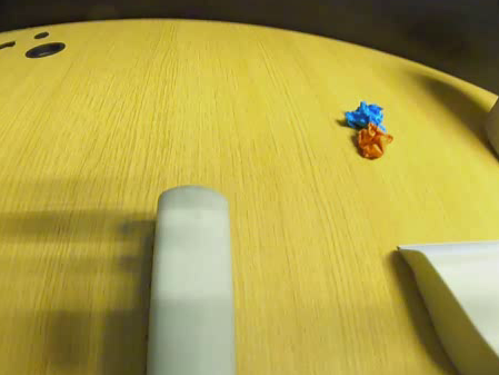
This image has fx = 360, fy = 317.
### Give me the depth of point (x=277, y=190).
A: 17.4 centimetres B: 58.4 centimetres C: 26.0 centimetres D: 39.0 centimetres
C

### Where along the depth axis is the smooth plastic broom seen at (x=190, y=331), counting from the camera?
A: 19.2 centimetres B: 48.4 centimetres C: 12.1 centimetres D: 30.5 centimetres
C

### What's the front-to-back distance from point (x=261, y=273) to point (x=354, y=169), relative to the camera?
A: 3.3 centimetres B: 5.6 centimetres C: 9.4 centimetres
C

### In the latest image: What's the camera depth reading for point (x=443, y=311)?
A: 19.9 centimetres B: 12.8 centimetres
A

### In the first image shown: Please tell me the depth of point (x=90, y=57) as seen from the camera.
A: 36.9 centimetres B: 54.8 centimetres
A

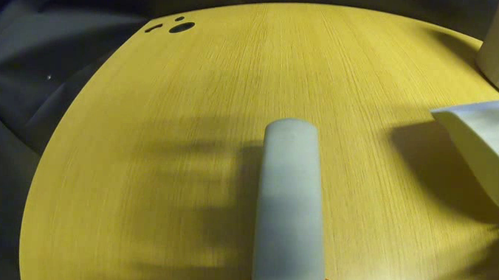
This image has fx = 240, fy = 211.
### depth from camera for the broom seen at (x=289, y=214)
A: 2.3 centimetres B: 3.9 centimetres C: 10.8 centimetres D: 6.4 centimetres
C

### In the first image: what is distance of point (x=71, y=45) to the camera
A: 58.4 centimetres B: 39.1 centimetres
B

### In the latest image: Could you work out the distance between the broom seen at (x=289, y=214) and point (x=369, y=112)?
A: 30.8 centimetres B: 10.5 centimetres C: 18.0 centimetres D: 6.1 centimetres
C

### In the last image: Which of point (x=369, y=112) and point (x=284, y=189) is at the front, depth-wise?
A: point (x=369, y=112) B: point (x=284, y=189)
B

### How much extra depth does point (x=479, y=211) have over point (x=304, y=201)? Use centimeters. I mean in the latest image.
2.3 centimetres

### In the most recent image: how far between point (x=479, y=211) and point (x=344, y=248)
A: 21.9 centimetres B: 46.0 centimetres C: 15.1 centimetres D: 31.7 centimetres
C

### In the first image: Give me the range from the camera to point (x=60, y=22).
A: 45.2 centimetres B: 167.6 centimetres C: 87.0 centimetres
A

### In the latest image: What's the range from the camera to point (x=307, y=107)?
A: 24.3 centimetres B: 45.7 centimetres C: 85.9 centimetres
A

